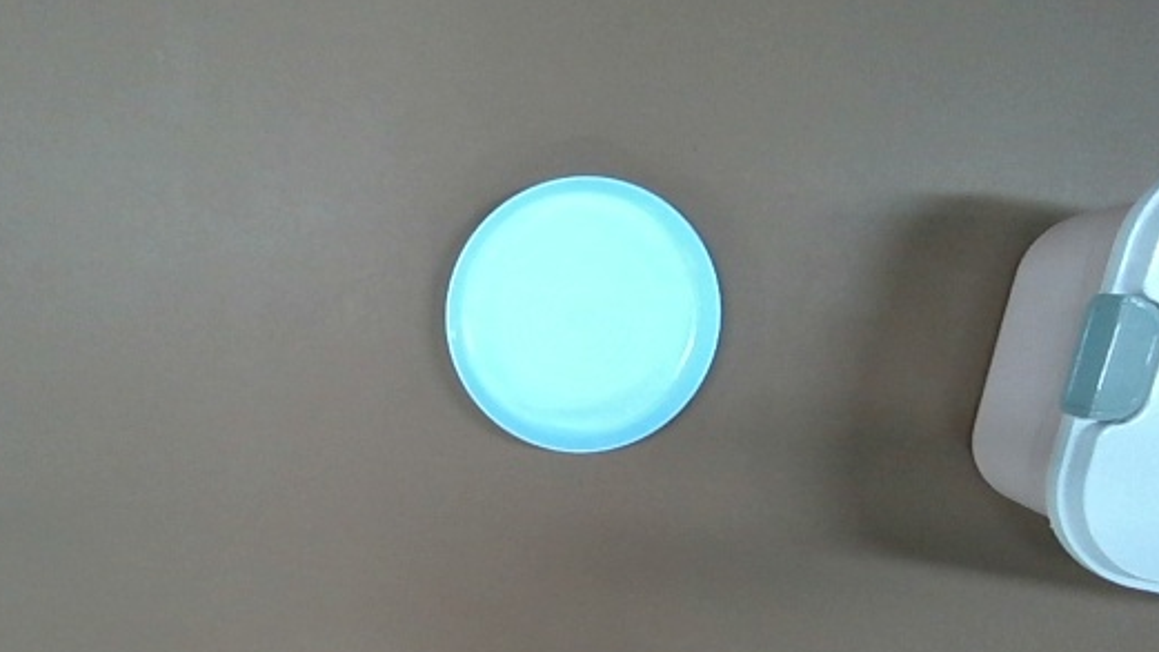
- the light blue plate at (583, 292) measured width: 18.6 cm.
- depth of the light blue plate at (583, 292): 59.4 cm.
